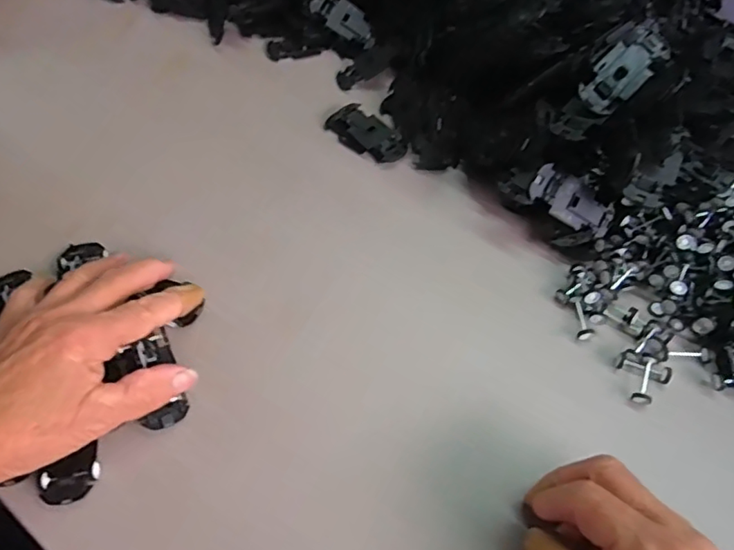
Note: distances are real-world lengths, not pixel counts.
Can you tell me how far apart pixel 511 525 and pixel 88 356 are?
0.241 metres

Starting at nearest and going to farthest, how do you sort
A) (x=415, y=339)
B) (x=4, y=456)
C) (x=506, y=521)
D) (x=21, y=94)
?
(x=4, y=456) < (x=506, y=521) < (x=415, y=339) < (x=21, y=94)

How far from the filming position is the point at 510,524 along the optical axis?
29.4cm

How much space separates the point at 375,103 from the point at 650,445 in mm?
321

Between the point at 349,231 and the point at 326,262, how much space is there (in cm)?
2.9

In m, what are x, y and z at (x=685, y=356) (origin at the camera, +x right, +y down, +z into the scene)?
(0.196, 0.050, 0.341)

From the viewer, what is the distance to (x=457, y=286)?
0.381 meters

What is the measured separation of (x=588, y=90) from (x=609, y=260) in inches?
4.46

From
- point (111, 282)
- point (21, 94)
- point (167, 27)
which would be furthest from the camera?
point (167, 27)

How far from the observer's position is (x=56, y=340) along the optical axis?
0.281 m

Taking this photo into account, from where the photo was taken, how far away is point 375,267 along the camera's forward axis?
0.389m

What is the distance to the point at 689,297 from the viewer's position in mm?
356

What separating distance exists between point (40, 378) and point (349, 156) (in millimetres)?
261

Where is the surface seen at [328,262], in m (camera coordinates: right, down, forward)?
(-0.027, -0.009, 0.389)

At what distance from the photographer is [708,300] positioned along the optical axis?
0.349m

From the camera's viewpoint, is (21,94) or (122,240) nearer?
(122,240)

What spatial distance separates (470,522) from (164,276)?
238 mm

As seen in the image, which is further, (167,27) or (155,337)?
(167,27)

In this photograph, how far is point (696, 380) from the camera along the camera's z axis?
33.8cm

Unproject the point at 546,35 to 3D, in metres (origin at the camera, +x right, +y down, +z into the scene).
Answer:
(0.121, -0.162, 0.375)

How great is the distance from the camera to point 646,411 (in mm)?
331

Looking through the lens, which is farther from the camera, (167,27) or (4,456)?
(167,27)

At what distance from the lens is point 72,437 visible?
279 millimetres
